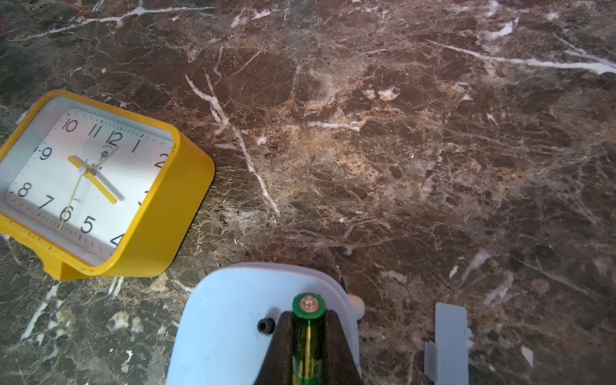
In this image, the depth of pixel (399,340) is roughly 12.6 cm.
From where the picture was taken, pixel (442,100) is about 16.9 cm away.
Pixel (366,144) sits 16.6 cm from the camera.
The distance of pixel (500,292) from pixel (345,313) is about 10.1 cm.
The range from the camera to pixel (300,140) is 17.5 cm.
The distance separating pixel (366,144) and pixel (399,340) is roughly 12.3 cm.
